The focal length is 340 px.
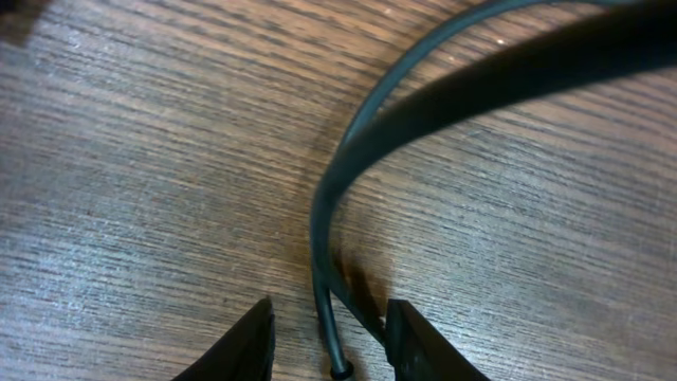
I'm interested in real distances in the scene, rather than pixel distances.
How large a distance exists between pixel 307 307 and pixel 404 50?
73 mm

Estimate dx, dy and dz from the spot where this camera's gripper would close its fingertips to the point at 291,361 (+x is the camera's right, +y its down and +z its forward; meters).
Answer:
(-0.013, 0.016, 0.007)

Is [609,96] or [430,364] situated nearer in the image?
[430,364]

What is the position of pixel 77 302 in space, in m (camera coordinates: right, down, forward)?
(-0.068, 0.030, 0.090)

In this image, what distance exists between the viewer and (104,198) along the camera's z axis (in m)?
0.08

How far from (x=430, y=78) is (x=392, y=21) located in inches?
0.64

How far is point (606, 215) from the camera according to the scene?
0.10 meters

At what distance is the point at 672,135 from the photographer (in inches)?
3.82

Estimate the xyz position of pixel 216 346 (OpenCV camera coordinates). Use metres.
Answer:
(-0.023, 0.030, 0.066)

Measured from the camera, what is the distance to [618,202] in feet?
0.33

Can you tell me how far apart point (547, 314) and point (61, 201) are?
141 mm

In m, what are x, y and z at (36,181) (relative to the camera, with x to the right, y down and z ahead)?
(-0.071, -0.002, 0.081)

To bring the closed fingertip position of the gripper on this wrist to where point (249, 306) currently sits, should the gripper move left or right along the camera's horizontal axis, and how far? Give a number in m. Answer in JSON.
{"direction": "left", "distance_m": 0.024}

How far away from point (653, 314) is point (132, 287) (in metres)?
0.16

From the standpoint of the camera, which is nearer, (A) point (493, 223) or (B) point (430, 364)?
(B) point (430, 364)

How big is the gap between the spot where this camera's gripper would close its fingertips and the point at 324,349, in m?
0.01

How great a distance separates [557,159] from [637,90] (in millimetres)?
27

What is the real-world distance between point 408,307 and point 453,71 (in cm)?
6.0

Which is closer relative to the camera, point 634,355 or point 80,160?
point 80,160

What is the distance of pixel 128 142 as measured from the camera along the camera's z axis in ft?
0.27

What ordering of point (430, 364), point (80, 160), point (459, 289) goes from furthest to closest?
point (459, 289) → point (80, 160) → point (430, 364)

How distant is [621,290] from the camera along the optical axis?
0.11 meters

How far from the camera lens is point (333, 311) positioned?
99 millimetres

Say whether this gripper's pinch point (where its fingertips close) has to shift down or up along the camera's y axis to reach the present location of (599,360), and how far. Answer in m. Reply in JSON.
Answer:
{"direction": "down", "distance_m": 0.023}

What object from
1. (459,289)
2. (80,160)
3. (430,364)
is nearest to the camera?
(430,364)

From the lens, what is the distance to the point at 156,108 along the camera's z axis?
0.263ft

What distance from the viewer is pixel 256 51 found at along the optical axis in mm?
80
